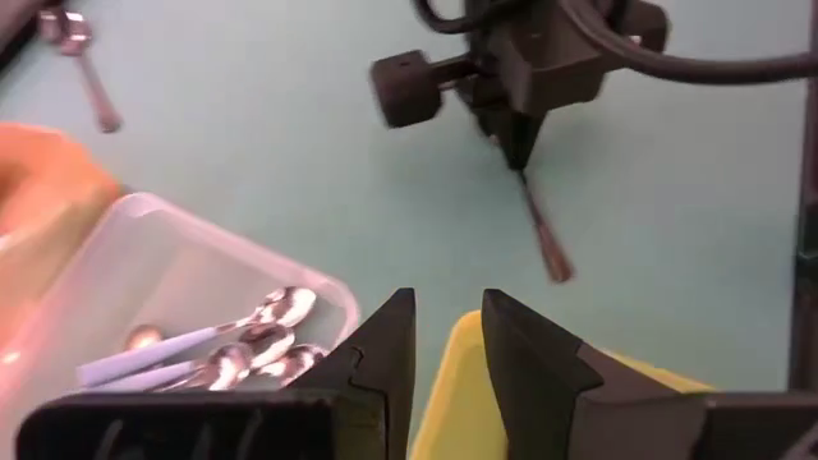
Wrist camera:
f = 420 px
fingertips → the yellow tray at (462, 433) = 193 mm
approach-axis distance from the gripper tips to the pale blue handle at (115, 366) = 133 mm
pre-approach gripper alignment for the pale blue handle at (115, 366) = 211 mm to the left / 123 mm down
